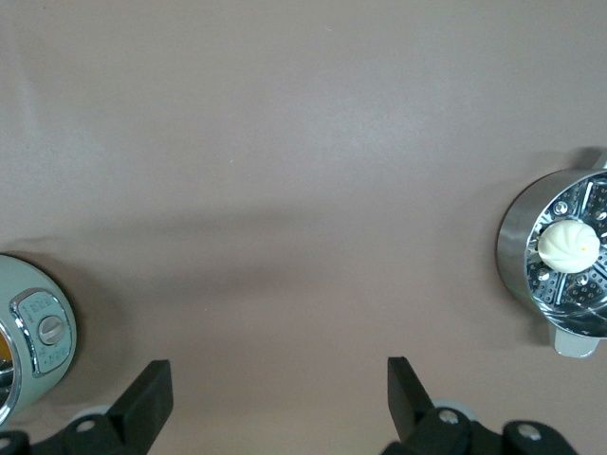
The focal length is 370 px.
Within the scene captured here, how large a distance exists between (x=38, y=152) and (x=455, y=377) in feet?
2.475

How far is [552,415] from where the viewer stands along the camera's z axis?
24.18 inches

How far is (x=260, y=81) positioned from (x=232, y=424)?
0.562 m

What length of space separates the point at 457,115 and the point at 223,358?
530 millimetres

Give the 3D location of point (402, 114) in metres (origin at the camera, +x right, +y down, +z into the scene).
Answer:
(0.141, -0.168, 0.535)

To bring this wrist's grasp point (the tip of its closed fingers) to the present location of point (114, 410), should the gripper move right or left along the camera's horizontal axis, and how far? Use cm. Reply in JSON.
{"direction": "left", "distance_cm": 4.9}

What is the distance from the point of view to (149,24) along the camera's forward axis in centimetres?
52.2

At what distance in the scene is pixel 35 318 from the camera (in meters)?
0.496

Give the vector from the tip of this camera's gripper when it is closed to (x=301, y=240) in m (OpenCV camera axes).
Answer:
(0.003, -0.042, 0.407)

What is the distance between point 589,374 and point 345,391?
0.403 meters

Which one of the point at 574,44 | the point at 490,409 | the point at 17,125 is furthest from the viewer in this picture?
the point at 490,409

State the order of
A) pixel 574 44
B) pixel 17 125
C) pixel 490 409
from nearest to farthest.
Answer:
pixel 574 44 < pixel 17 125 < pixel 490 409

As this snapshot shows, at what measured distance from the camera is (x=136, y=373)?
615 millimetres

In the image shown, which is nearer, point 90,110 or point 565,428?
point 90,110

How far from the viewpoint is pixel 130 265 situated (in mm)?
585

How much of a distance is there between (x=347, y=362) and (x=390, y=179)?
30.5 cm

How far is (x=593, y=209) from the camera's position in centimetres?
54.3

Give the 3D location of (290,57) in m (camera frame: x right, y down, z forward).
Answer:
(-0.022, -0.247, 0.525)

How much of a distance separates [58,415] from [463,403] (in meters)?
0.698

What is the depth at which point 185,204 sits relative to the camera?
0.566m

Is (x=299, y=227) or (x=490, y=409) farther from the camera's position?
(x=490, y=409)

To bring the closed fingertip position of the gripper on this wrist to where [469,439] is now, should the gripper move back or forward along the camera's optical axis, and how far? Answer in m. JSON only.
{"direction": "back", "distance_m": 0.068}

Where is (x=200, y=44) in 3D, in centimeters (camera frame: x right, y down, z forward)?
(-15.2, -26.6, 52.5)

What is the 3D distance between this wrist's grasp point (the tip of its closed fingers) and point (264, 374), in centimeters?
48.7

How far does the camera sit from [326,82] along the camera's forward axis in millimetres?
530

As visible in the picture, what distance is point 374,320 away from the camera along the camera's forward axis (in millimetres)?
591
